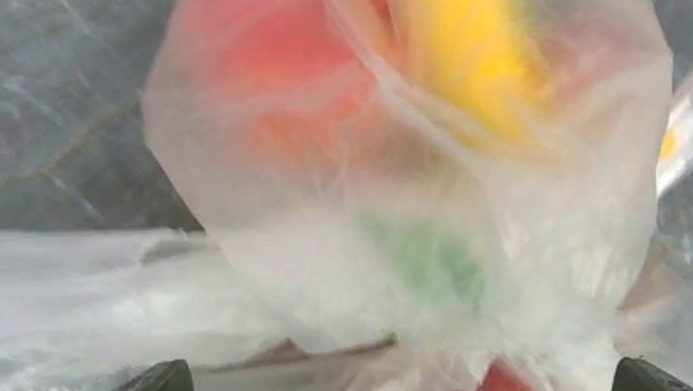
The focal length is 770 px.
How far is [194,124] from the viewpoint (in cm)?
20.5

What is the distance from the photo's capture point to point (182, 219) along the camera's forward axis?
1.061ft

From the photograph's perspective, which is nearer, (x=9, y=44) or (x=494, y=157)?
(x=494, y=157)

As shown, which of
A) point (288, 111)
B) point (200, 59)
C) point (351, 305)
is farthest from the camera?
point (200, 59)

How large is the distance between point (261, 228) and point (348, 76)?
4.4 centimetres

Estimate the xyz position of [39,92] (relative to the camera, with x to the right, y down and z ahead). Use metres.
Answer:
(-0.119, -0.039, 0.317)

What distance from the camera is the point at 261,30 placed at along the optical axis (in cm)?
21.3

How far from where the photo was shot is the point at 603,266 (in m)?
0.170

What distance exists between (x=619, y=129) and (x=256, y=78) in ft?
0.301

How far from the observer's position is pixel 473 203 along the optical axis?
16.8 centimetres

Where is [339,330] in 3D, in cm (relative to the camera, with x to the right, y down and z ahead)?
(-0.1, 3.0, 16.9)

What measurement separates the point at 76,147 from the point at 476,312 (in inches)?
8.13

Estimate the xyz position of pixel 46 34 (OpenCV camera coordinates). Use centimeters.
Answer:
(-11.6, -6.2, 31.9)

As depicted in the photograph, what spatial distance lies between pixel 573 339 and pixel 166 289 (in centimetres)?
9.4

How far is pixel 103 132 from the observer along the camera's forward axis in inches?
12.59

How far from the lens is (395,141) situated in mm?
176

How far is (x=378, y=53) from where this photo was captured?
19.3cm

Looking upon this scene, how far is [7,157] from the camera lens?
31.3 cm

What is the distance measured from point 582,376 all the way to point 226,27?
135 mm

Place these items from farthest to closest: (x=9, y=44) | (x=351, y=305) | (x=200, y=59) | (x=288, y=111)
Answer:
(x=9, y=44), (x=200, y=59), (x=288, y=111), (x=351, y=305)

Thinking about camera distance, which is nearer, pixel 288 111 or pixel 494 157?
pixel 494 157

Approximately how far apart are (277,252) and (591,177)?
0.071 metres
